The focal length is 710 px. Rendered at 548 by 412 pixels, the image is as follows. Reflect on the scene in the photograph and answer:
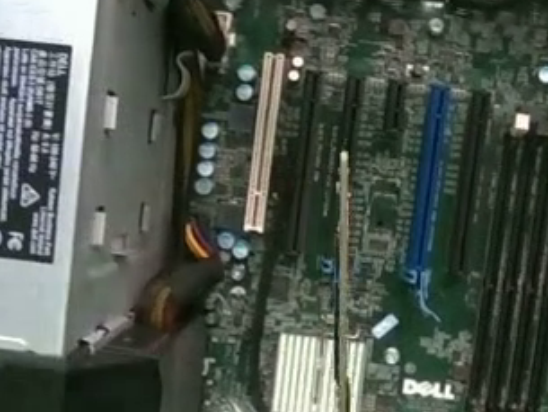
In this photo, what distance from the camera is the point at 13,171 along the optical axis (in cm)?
21.5

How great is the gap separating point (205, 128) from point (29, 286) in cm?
15.2

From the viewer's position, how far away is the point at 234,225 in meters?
0.353

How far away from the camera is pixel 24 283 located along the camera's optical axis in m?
0.216

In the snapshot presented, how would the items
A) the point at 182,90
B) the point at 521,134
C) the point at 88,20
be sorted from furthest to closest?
the point at 521,134 > the point at 182,90 > the point at 88,20

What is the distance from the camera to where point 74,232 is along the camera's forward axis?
217 millimetres

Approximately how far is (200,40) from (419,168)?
0.124 metres

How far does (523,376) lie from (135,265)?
0.655 feet

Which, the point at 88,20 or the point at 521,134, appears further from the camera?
the point at 521,134

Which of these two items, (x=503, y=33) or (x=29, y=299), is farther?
(x=503, y=33)

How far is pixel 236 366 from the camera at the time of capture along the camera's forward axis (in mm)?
361

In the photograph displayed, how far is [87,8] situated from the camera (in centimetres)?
21.3

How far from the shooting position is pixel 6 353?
216 mm

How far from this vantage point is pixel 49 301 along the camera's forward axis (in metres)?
0.216

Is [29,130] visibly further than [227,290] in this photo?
No

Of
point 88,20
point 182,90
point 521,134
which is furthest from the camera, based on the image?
point 521,134

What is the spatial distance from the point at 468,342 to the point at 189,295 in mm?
149

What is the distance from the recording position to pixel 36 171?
0.215 metres

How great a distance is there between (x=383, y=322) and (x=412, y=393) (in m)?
0.039

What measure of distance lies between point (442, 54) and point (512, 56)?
0.114 feet

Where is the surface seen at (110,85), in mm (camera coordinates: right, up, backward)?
(-53, 39, -236)

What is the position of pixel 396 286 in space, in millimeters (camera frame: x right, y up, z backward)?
(62, -41, -354)

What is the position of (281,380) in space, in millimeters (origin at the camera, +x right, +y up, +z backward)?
(4, -87, -350)
